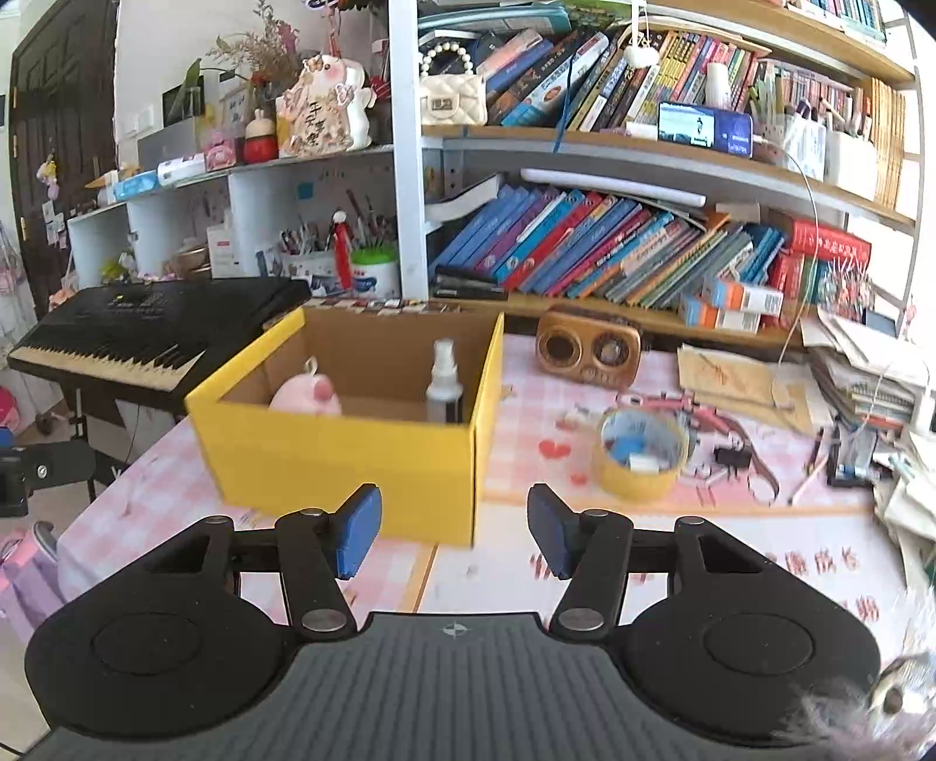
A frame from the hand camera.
will need to grip the small brown radio, how wide is it
Approximately 0.094 m.
Which one is deeper in the image, the yellow box or the small brown radio?
The small brown radio.
The small brown radio located at <580, 345> from the yellow box located at <278, 463>, distance?
Approximately 0.382 m.
Report the depth value at the black keyboard located at <144, 345>.
Approximately 0.674 m.
